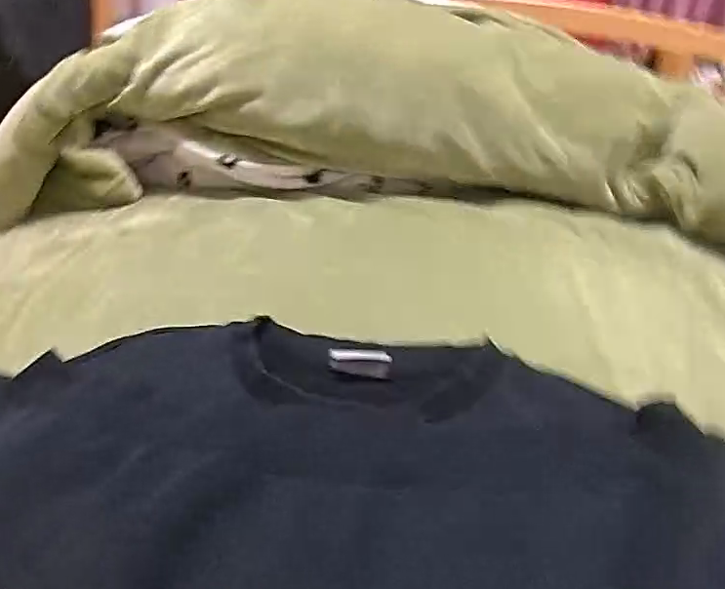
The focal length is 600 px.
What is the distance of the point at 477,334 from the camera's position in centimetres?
43.0

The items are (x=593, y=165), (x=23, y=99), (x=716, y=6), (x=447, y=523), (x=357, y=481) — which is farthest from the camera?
(x=716, y=6)

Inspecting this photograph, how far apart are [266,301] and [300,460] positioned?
208mm

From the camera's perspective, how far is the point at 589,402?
0.343 meters

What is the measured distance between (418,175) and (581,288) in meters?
0.255

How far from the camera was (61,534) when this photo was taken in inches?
10.31

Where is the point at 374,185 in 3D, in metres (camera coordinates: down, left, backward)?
(-0.131, -0.011, -0.716)

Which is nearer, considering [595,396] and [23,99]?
[595,396]

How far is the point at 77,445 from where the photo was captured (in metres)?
0.323

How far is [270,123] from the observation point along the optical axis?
26.62 inches

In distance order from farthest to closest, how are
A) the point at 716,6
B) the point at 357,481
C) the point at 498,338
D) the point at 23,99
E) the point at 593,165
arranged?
the point at 716,6 → the point at 23,99 → the point at 593,165 → the point at 498,338 → the point at 357,481

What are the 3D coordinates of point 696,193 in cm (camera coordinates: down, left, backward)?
(-13.1, -35.6, -59.1)

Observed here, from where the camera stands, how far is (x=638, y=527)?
246 mm

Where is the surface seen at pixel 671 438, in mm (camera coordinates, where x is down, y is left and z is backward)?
(75, -172, -297)

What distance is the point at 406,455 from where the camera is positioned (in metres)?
0.306

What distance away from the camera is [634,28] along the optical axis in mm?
911

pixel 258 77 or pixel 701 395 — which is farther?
pixel 258 77

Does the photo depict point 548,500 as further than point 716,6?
No

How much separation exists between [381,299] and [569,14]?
2.453ft

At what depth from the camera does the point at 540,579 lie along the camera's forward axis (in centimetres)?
22.5

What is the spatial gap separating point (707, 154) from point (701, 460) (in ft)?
1.471

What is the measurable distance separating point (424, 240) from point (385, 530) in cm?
37.0

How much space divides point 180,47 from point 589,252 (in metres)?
0.550
